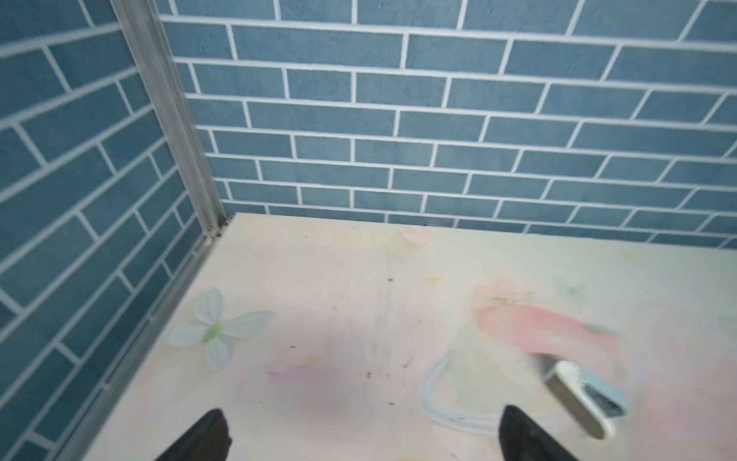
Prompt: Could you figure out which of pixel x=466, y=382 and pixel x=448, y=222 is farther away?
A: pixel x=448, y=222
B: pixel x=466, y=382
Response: A

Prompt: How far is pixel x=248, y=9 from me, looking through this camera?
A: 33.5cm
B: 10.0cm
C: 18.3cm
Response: A

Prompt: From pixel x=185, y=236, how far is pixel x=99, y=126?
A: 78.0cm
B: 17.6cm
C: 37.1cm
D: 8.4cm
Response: B

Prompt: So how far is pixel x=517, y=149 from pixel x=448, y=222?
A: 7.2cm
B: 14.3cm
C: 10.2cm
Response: B

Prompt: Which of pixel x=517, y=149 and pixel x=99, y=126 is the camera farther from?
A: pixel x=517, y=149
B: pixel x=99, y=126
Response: A

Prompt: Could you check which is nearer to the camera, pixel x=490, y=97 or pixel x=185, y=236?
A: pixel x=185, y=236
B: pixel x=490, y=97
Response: B

